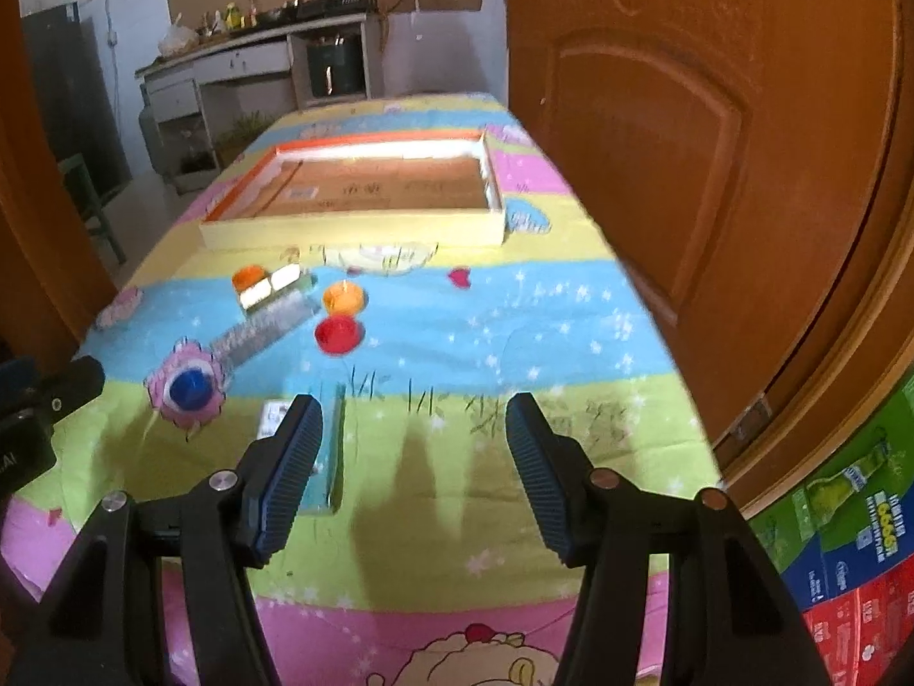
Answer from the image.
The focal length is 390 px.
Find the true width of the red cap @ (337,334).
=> 3.2 centimetres.
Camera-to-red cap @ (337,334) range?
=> 27.0 centimetres.
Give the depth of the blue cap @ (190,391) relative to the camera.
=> 23.1 centimetres.
